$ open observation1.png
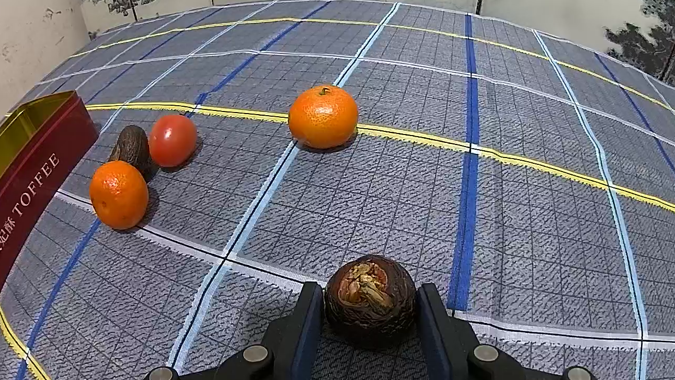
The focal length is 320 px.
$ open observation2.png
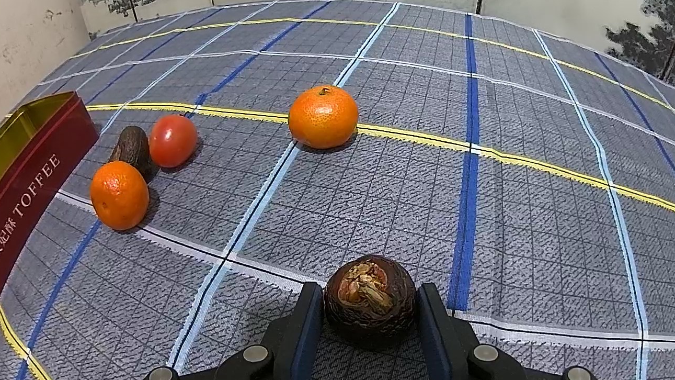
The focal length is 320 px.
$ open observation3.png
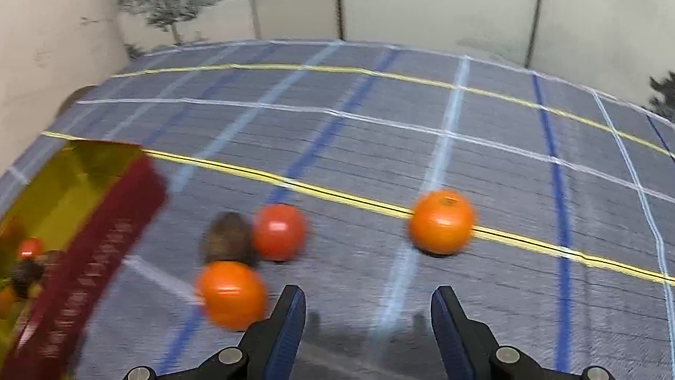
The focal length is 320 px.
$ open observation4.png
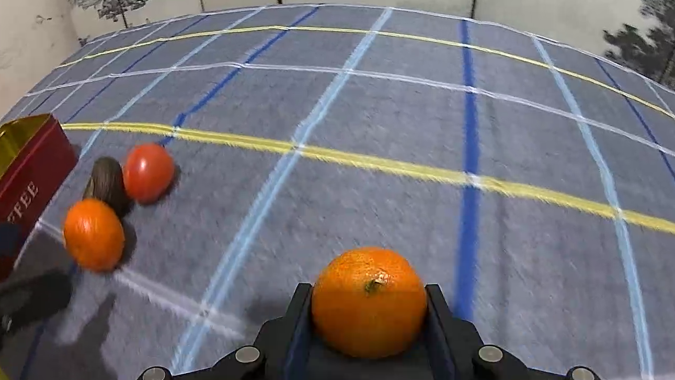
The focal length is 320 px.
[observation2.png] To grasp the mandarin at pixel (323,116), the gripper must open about 3.9 cm.
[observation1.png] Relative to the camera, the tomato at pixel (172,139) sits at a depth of 16.4 cm.
